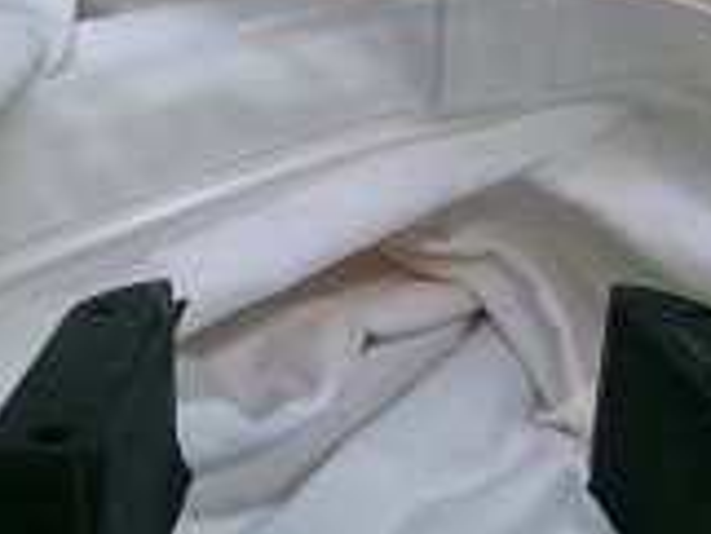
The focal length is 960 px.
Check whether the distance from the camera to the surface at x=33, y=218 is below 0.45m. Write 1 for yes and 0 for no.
1
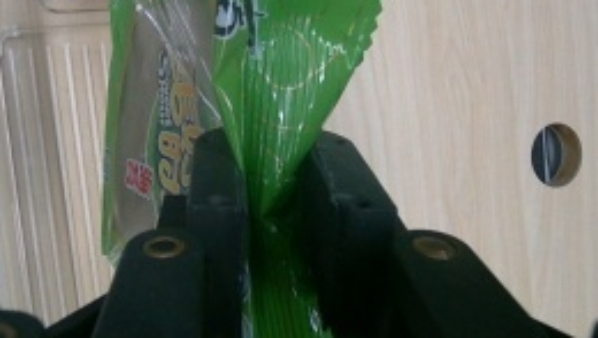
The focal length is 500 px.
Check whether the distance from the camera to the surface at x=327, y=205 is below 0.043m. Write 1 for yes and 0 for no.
0
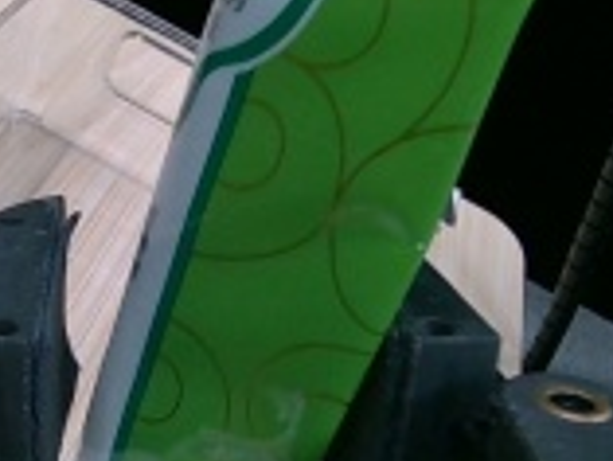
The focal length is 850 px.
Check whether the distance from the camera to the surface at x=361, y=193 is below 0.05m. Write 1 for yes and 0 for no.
0
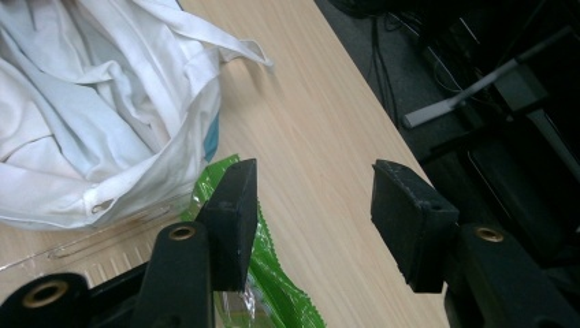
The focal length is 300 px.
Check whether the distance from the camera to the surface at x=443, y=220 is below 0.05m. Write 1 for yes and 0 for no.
0
